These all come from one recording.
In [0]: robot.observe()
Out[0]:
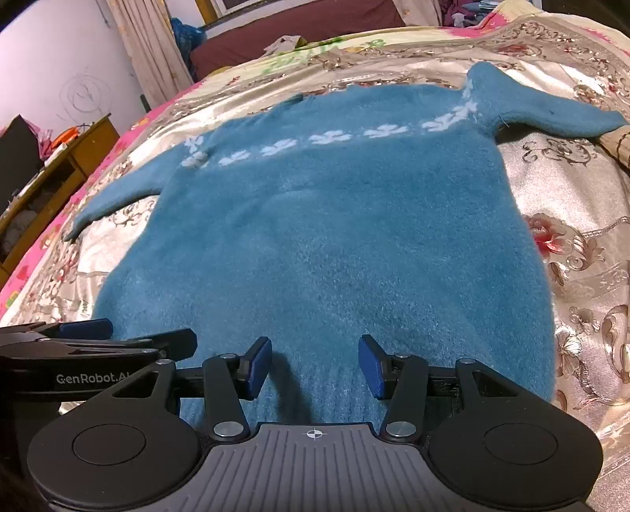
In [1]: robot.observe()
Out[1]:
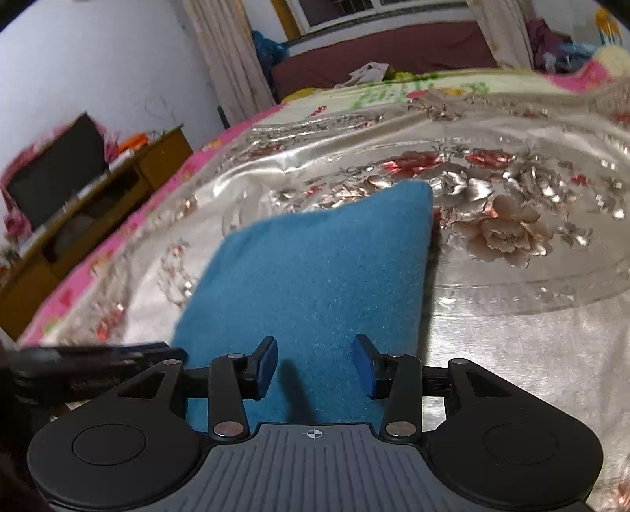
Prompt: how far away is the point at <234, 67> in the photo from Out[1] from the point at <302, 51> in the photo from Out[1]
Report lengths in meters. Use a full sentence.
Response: The estimated distance from the point at <234, 67> in the photo from Out[1] to the point at <302, 51> in the photo from Out[1] is 0.514 meters.

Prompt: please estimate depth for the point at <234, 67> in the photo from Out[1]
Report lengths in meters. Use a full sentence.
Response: The scene depth at the point at <234, 67> in the photo from Out[1] is 1.700 meters.

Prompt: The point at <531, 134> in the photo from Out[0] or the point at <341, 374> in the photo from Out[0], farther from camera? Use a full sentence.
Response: Comparing how far the point at <531, 134> in the photo from Out[0] and the point at <341, 374> in the photo from Out[0] are from the camera, the farther is the point at <531, 134> in the photo from Out[0].

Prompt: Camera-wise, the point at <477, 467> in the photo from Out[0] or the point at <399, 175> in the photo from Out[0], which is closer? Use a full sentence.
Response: Weighing the point at <477, 467> in the photo from Out[0] against the point at <399, 175> in the photo from Out[0] for camera distance, the nearer is the point at <477, 467> in the photo from Out[0].

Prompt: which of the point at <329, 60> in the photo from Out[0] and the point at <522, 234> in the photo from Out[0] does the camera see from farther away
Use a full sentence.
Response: When the point at <329, 60> in the photo from Out[0] and the point at <522, 234> in the photo from Out[0] are compared by camera distance, the farther is the point at <329, 60> in the photo from Out[0].

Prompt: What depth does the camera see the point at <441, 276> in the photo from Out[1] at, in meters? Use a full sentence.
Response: The distance from the camera to the point at <441, 276> in the photo from Out[1] is 0.258 meters.

